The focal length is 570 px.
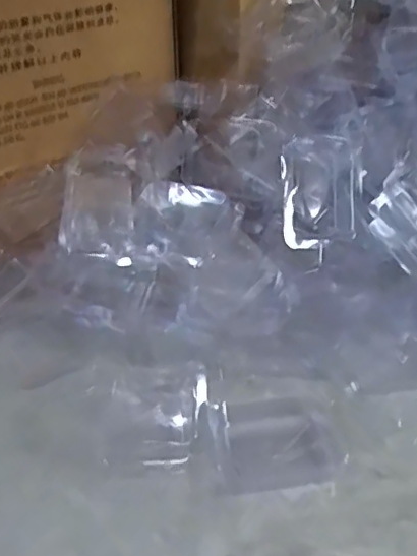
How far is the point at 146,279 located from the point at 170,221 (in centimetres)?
5.5

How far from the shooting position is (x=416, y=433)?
427 millimetres

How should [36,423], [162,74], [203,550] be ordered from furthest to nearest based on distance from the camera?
[162,74] → [36,423] → [203,550]

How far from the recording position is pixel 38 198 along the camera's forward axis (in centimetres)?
56.9

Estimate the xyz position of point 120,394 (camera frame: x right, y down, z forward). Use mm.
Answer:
(-66, 87, 437)

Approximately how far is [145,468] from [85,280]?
17.0 centimetres

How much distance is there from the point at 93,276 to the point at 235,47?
0.838 ft

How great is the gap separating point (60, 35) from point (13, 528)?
15.42 inches

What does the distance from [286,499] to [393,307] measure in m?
0.190

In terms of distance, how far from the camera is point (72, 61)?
20.29 inches

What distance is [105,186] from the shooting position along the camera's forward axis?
0.484m

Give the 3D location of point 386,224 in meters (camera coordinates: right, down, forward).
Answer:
(0.154, -0.047, 0.489)

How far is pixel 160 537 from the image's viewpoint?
1.197ft

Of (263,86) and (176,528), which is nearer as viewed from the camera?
(176,528)

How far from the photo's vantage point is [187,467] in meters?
0.398

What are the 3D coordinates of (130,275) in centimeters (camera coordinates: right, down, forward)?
(-6.7, -0.2, 49.2)

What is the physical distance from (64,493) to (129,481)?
4.2cm

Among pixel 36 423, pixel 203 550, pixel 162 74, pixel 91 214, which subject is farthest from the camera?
pixel 162 74

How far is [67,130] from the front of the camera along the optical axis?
0.551m

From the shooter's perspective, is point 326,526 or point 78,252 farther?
point 78,252

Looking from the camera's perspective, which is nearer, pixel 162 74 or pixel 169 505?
pixel 169 505

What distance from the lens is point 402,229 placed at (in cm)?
48.5

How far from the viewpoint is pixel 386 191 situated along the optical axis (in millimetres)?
482
